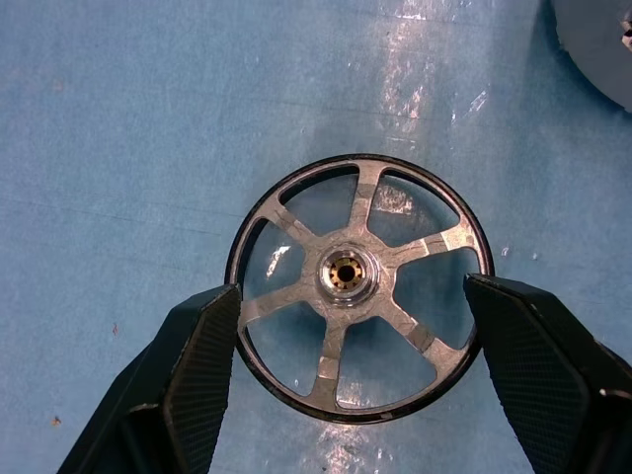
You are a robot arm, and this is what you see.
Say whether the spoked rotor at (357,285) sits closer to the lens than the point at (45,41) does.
Yes
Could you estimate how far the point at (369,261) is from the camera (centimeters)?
11.5 centimeters
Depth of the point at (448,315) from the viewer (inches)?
5.3 inches
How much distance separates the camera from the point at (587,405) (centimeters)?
6.0 centimeters
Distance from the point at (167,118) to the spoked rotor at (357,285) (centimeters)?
10.1 centimeters
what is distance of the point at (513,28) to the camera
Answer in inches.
5.4 inches
